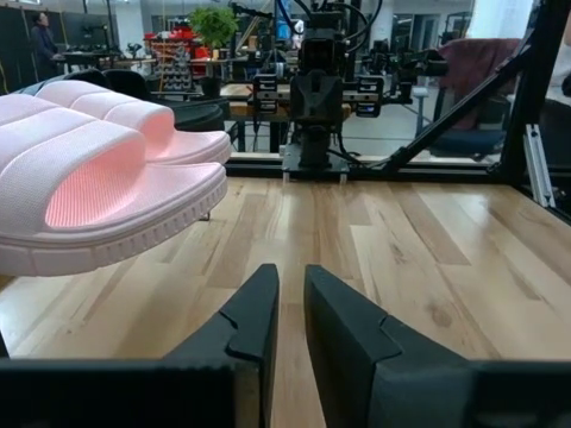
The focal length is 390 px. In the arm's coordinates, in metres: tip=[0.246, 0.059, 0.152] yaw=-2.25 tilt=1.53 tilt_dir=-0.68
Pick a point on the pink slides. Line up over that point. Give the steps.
Pink slides: at (57, 167)
Where the gripper would land: below the image
Offset right in the image ≈ -0.097 m
Offset up in the image ≈ 0.064 m
Image right, in the arm's axes = (cos(yaw), sin(yaw)) = (cos(-2.25), sin(-2.25)) = (-0.628, -0.778)
Image up, in the arm's axes = (-sin(yaw), cos(yaw)) = (0.778, -0.628)
Move = offset right * image right + offset up * image up = -0.097 * (-0.628, -0.778) + 0.064 * (0.778, -0.628) = (0.111, 0.035) m
New position = tip + move = (0.246, 0.059) + (0.111, 0.035) = (0.357, 0.094) m
Distance to move = sqrt(0.111^2 + 0.035^2) = 0.116 m
Already lined up (within 0.02 m)? 0.116 >= 0.02, so no
